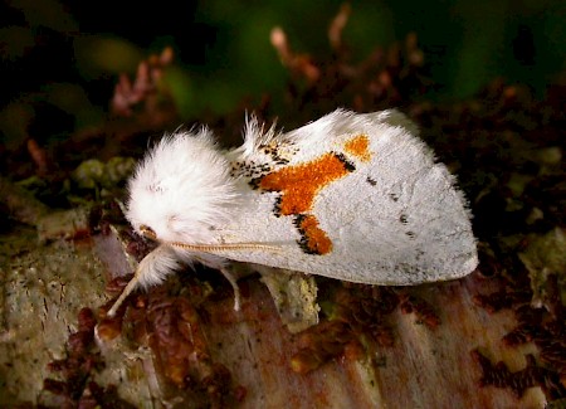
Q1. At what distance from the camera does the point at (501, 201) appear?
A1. 6 centimeters

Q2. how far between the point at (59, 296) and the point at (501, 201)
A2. 3 centimeters

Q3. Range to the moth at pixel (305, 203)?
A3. 6 centimeters

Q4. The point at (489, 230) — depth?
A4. 6 centimeters

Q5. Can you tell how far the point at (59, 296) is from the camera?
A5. 6 centimeters

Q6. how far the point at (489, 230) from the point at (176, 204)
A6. 2 centimeters

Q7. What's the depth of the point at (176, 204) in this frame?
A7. 6 centimeters

